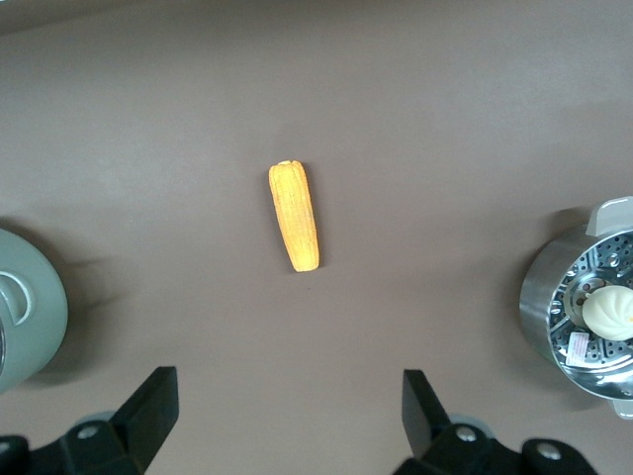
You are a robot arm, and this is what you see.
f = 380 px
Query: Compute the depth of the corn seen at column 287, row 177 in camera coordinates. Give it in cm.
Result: 51.3 cm
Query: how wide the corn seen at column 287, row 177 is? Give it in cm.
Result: 4.7 cm
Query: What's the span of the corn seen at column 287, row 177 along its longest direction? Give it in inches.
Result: 6.1 in
